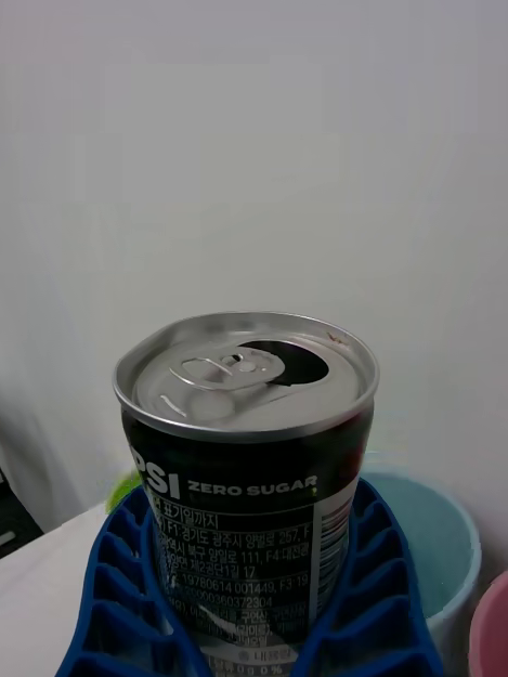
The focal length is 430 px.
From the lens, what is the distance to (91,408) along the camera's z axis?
2.989ft

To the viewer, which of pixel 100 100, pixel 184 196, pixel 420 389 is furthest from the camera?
pixel 100 100

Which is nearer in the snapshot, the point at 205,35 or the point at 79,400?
the point at 205,35

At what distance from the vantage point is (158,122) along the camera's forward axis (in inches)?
17.12

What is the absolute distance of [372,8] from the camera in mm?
254

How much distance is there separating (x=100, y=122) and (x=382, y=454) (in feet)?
1.620

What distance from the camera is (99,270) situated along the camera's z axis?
2.133 ft

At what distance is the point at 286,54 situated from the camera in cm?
30.5

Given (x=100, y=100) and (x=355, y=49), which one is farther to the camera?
(x=100, y=100)

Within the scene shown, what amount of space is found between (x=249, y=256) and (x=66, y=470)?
1.165 meters

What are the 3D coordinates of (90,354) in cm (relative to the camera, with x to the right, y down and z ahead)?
(-31.1, 3.1, 80.4)

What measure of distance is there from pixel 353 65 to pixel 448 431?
0.826ft

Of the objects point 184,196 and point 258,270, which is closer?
point 258,270

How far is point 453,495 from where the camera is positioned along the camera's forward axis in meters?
0.313

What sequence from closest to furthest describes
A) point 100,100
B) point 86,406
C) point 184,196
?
point 184,196 < point 100,100 < point 86,406

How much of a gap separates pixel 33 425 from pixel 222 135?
1.382 metres

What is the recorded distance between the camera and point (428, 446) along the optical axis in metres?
0.314

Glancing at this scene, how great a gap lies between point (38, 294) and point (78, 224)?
350mm

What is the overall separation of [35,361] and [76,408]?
25.2cm

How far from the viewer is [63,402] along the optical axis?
106.8 centimetres

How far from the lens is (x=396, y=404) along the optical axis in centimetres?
32.4

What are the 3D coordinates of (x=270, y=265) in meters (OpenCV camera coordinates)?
(0.014, -0.064, 0.378)

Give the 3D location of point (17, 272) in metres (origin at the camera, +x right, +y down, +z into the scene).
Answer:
(-0.559, -0.157, 0.996)
